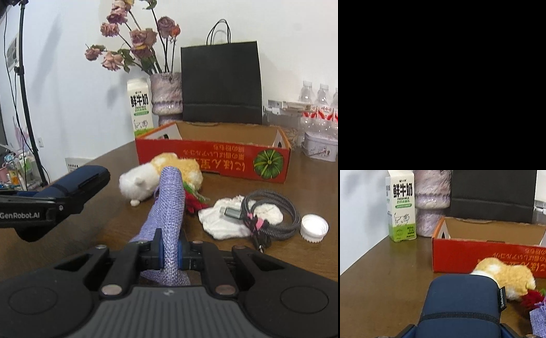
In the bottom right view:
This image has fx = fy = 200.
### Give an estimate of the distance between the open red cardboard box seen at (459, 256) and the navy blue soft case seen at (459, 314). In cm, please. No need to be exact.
25

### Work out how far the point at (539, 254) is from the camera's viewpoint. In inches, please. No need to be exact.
14

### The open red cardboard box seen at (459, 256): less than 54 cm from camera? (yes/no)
yes

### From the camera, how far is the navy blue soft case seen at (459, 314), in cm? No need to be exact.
13

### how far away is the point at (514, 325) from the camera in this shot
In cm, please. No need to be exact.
25

